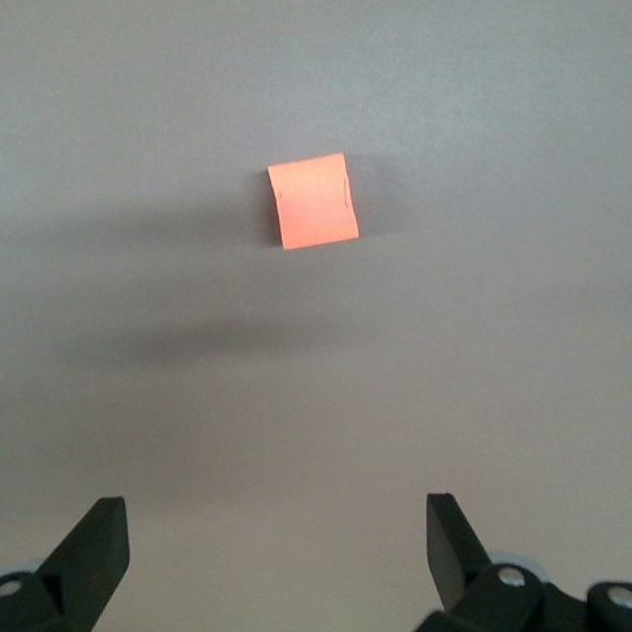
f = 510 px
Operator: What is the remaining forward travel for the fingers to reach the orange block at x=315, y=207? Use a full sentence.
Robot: For the fingertips to be even with the orange block at x=315, y=207, the arm must advance 237 millimeters.
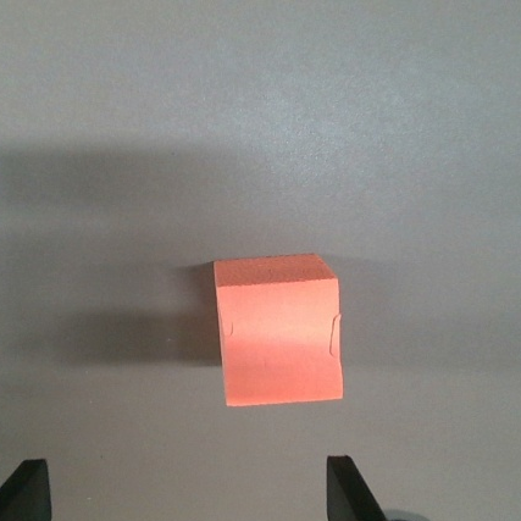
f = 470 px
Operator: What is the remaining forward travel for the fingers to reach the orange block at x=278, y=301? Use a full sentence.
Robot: For the fingertips to be even with the orange block at x=278, y=301, the arm must advance 64 millimeters.
